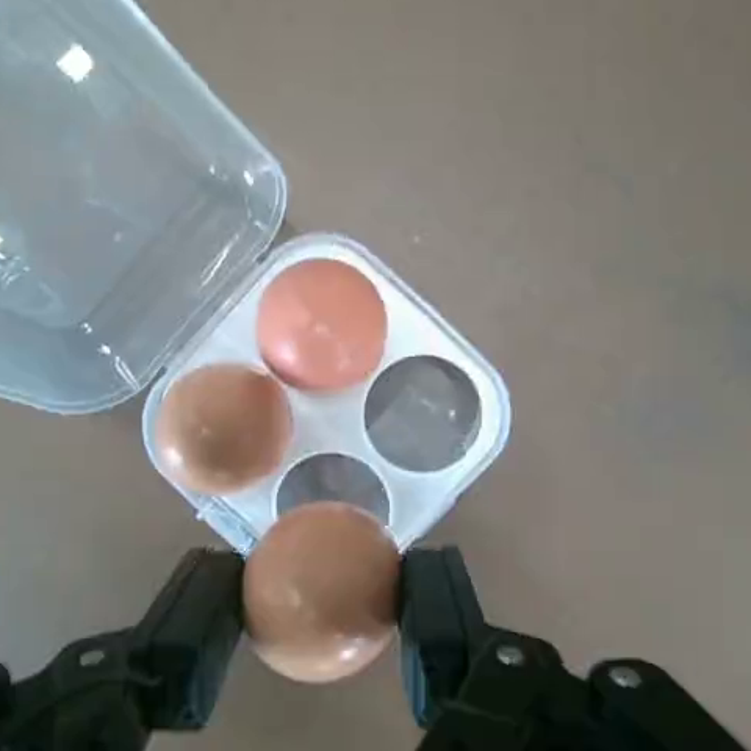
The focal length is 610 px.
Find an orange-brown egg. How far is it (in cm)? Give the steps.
Location: (321, 576)
Opposite edges: (312, 683), (326, 502)
Size in pixels = √((326 - 312)² + (683 - 502)²) = 182 px
Real size ≈ 3.8 cm
Distance = focal length × real size / size in pixels = 610 × 3.8 / 182 = 12.7 cm
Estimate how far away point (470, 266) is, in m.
0.233
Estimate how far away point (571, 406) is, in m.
0.238
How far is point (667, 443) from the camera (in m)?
0.239
